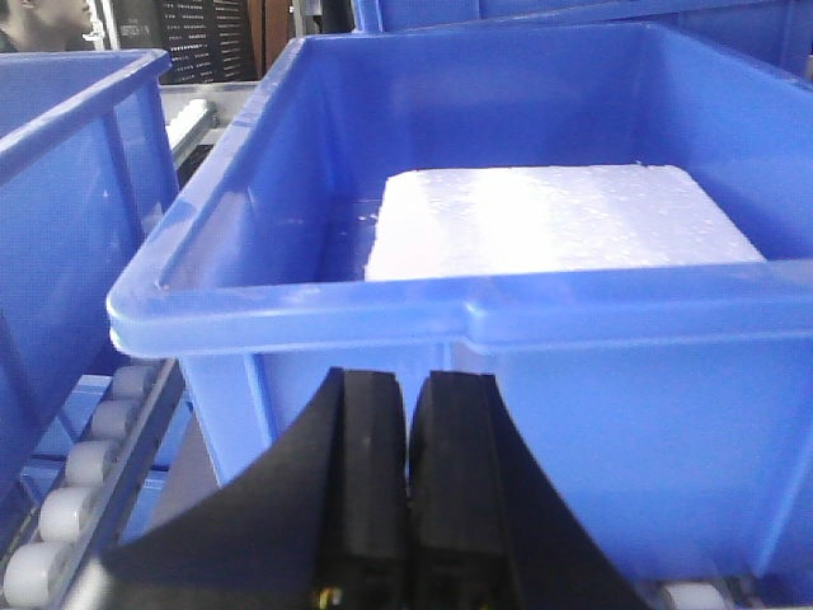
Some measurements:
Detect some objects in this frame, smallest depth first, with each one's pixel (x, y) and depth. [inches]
roller conveyor: [339, 512]; 3.1 in
blue plastic bin: [671, 411]; 9.0 in
blue plastic bin: [85, 158]; 17.4 in
white foam block: [436, 223]; 17.7 in

